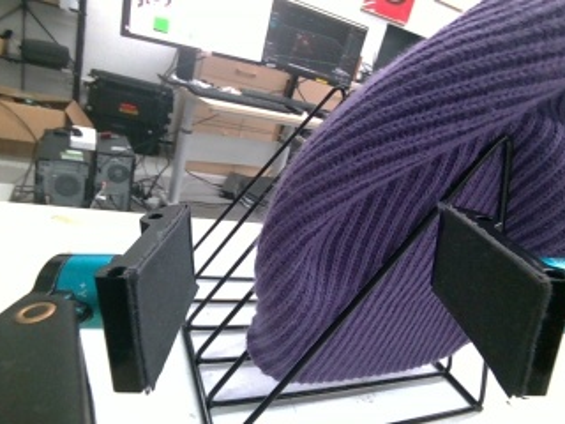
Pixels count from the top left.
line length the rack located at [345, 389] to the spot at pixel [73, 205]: 137.6 cm.
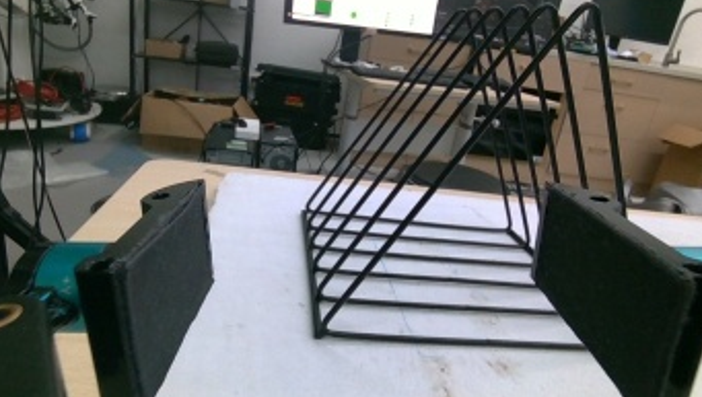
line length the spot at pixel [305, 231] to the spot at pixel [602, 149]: 317.1 cm.
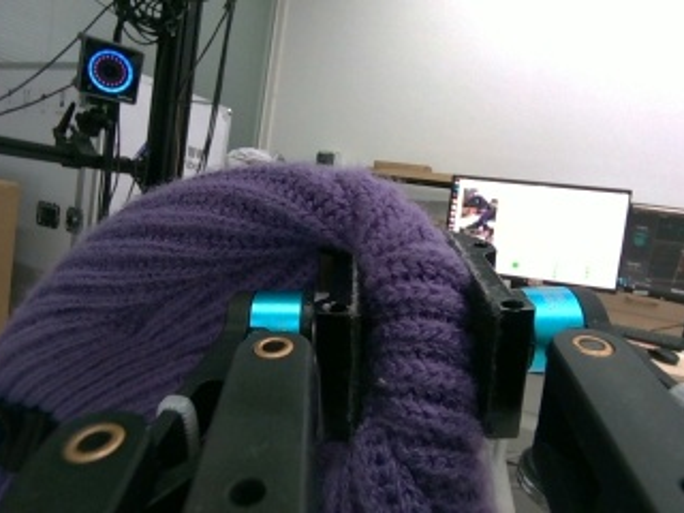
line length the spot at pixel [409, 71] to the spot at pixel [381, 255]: 351.6 cm.
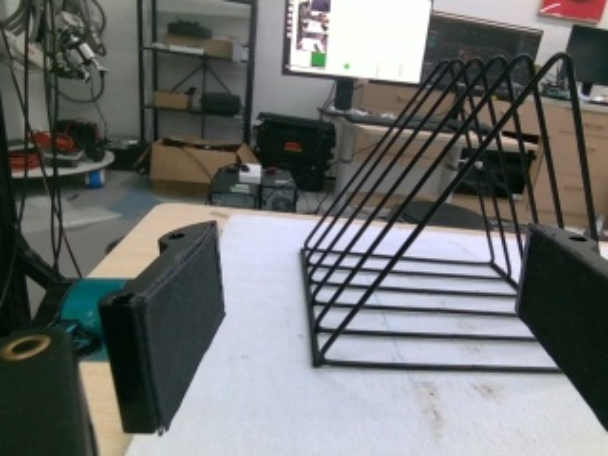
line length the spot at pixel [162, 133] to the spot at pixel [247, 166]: 173.3 cm.
